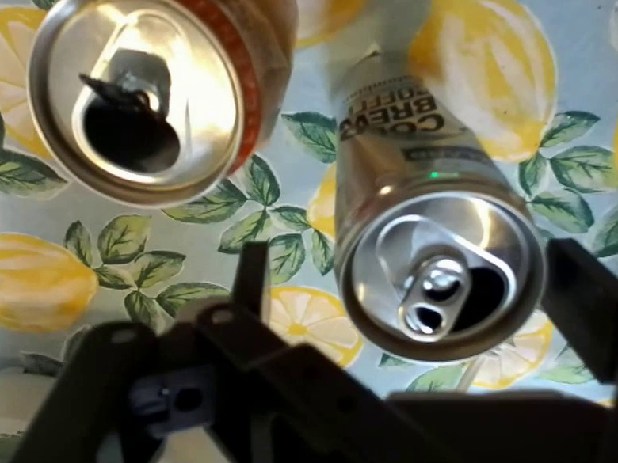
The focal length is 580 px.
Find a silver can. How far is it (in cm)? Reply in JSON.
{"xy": [441, 252], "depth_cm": 14.3}
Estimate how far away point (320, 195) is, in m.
0.31
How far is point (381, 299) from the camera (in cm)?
14.9
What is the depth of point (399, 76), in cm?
24.9
